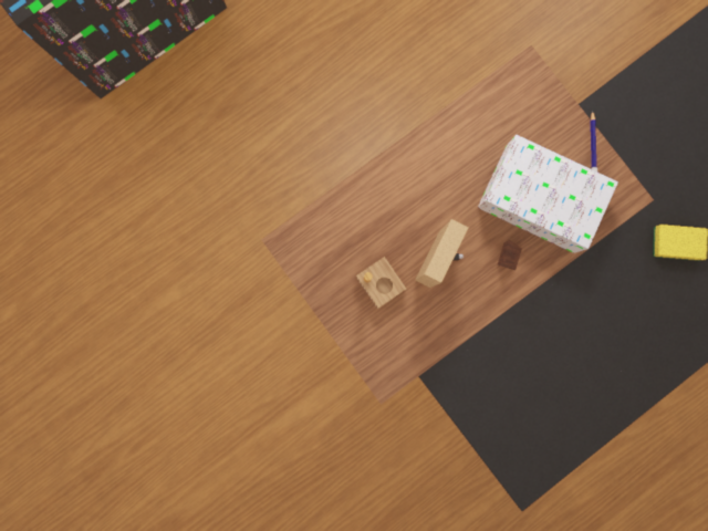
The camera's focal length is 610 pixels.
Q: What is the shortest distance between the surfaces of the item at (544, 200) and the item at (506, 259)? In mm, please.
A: 36 mm
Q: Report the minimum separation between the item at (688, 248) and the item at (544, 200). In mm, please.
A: 123 mm
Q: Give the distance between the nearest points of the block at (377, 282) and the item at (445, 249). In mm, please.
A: 27 mm
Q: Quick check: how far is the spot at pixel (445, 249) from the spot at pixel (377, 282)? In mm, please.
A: 182 mm
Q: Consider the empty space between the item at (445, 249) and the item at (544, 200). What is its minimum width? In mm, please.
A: 80 mm
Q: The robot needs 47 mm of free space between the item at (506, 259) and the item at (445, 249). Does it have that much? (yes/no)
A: yes
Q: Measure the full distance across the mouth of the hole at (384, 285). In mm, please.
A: 32 mm
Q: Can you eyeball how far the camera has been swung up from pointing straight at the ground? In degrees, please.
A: 5 degrees
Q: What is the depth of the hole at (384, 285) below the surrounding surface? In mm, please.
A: 12 mm
